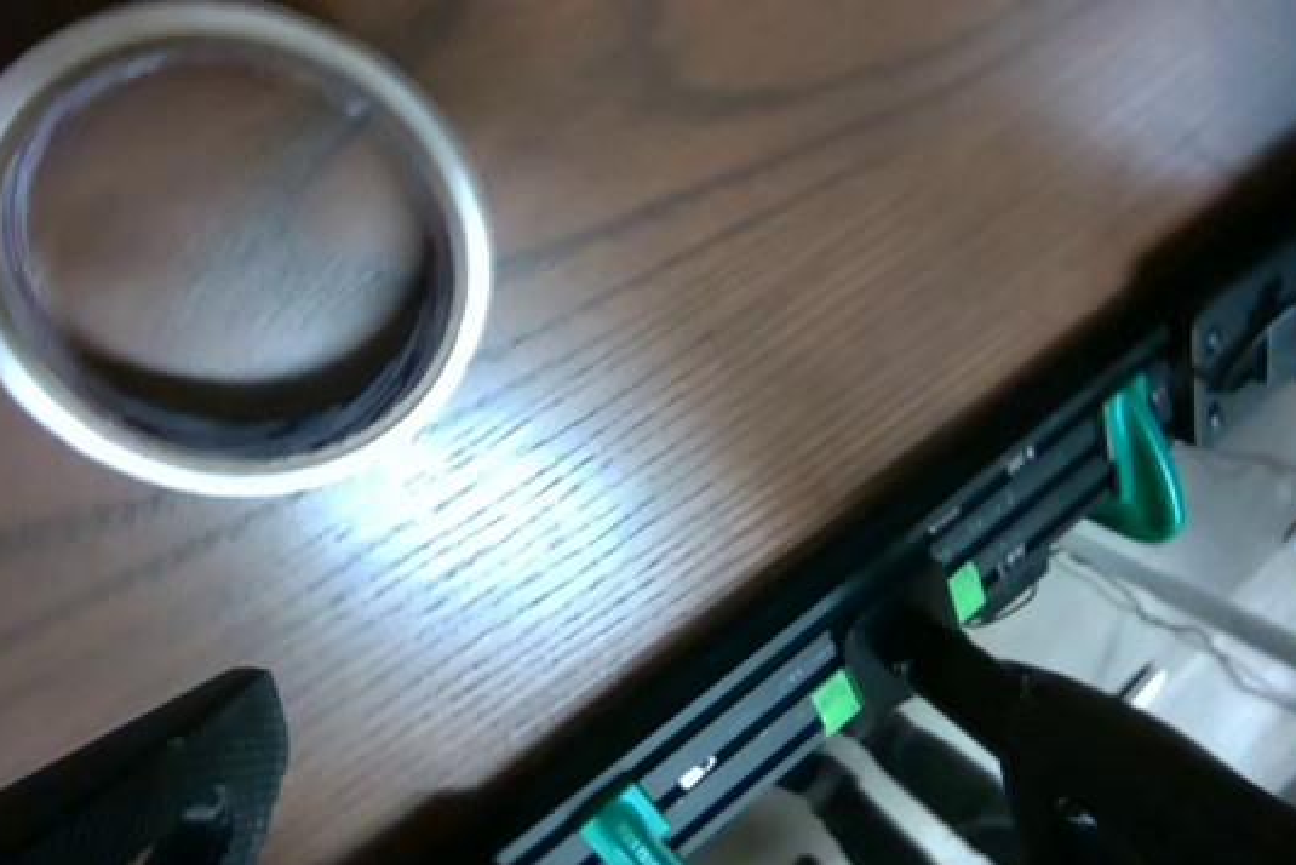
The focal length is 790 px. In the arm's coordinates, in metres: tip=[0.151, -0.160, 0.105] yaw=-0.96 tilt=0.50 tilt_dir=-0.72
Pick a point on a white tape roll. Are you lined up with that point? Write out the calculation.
White tape roll: at (221, 243)
Where the gripper would land: (408, 428)
Offset right in the image: about -0.035 m
Offset up in the image: about 0.046 m
Image right, in the arm's axes = (cos(yaw), sin(yaw)) = (cos(-0.96), sin(-0.96)) = (0.574, -0.819)
Image up, in the arm's axes = (-sin(yaw), cos(yaw)) = (0.819, 0.574)
Move = offset right * image right + offset up * image up = -0.035 * (0.574, -0.819) + 0.046 * (0.819, 0.574) = (0.018, 0.055) m
New position = tip + move = (0.151, -0.160) + (0.018, 0.055) = (0.169, -0.105) m
Distance to move = sqrt(0.018^2 + 0.055^2) = 0.058 m
Lined up (within 0.02 m)? 0.058 >= 0.02, so no
